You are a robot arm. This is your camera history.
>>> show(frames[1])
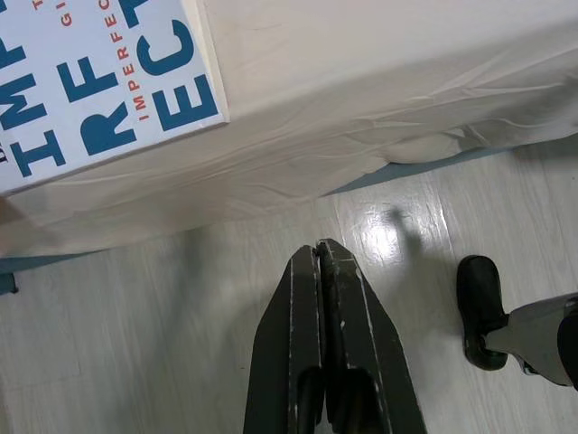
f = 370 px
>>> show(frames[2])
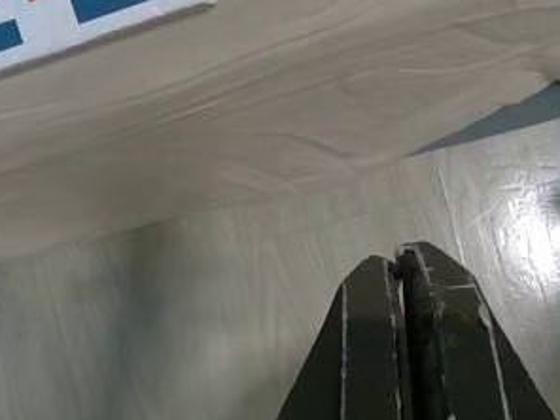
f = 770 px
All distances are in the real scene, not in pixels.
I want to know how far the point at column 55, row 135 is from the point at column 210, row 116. I get 2.4 inches.
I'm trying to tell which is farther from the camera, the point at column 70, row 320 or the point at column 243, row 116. The point at column 70, row 320 is the more distant one.
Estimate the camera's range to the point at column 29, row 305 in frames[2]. Somewhere near 28.5 inches.
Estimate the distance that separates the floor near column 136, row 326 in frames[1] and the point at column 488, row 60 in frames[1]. 27.8 inches or so.
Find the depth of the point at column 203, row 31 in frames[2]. 10.1 inches, roughly.
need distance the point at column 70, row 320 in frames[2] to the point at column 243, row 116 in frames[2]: Estimated: 17.9 inches.
